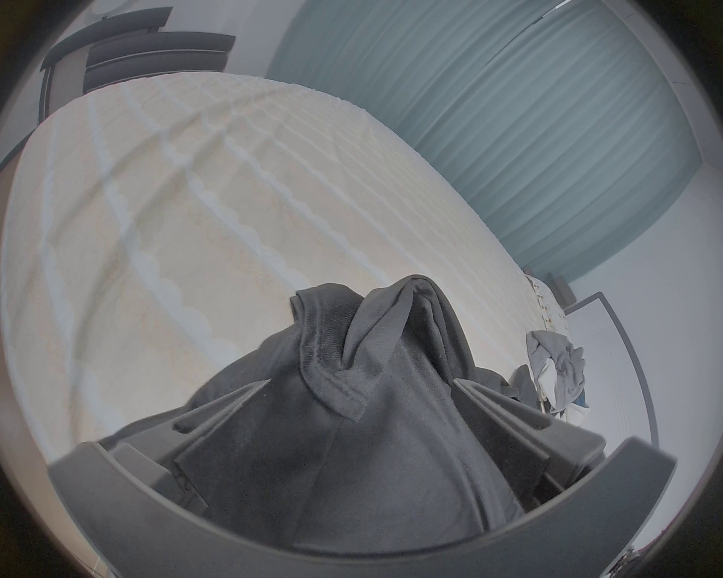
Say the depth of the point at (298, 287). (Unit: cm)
Roughly 15.0cm.

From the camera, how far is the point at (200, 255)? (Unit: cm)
Roughly 11.5cm from the viewpoint.

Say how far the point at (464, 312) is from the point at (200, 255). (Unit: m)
I get 0.331m.

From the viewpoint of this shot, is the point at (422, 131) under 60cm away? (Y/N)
N.

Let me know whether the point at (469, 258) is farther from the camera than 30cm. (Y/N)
Y.

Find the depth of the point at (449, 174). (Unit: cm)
Around 121.9cm.

